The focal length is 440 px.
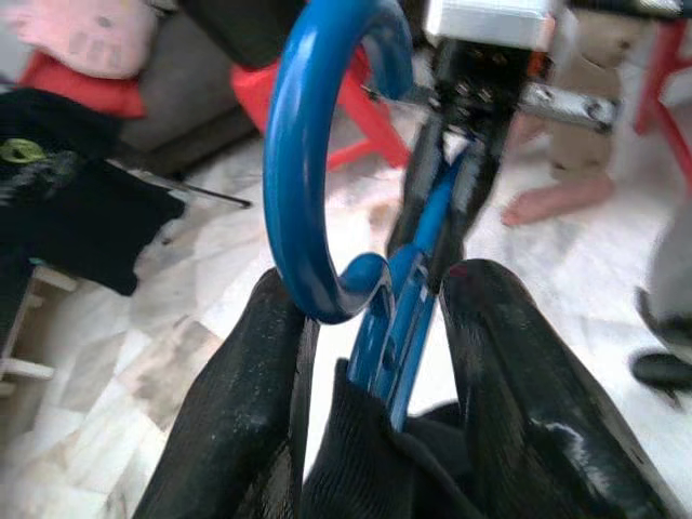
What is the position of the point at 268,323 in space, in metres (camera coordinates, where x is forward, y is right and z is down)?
(0.069, -0.013, 0.011)

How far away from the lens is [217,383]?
6.1 cm

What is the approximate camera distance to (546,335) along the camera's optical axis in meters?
0.068

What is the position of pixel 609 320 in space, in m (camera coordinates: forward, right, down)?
(0.827, 0.495, 0.123)

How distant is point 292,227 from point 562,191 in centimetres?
98.1

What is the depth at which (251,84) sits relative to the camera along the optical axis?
3.368 ft

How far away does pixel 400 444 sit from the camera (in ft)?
0.320

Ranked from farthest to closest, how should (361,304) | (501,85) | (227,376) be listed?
(501,85)
(361,304)
(227,376)

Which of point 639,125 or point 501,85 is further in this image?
point 639,125

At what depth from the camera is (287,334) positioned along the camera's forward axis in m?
0.068

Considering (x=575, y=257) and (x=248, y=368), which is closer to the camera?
(x=248, y=368)

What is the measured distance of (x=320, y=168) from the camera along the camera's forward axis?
61mm

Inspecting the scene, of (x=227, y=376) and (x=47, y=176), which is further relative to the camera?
(x=47, y=176)

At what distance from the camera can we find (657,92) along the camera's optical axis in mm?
841

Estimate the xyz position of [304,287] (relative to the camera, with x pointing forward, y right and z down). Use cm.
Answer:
(6.4, -0.6, 0.5)

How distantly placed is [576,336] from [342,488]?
880mm

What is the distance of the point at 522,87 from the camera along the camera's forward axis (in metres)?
0.186

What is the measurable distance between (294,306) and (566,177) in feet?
2.968

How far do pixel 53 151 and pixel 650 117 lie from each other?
1362 millimetres

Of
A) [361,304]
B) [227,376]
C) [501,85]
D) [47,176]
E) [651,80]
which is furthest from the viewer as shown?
[47,176]

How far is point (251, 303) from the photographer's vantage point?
0.077m

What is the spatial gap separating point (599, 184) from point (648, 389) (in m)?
0.399

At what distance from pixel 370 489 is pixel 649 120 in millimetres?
1083
